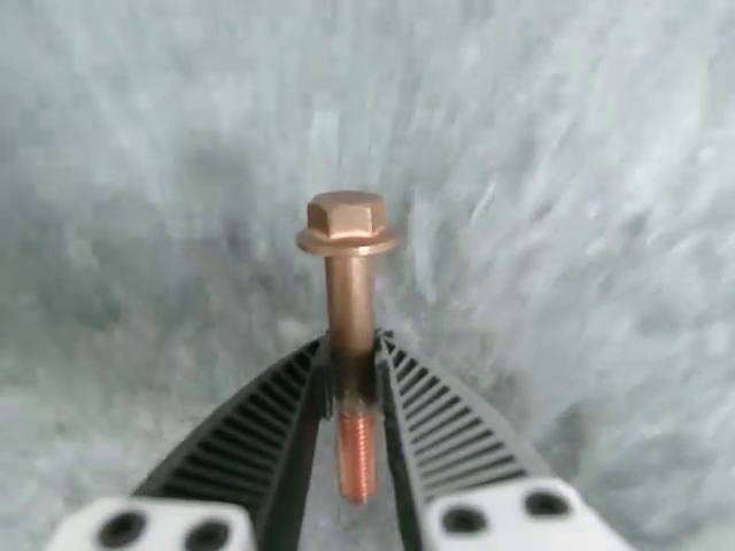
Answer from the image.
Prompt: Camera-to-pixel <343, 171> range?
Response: I'd estimate 15.5 centimetres.

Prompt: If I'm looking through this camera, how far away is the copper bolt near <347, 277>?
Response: 10.7 centimetres.

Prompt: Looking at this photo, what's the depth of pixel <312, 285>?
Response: Close to 15.8 centimetres.

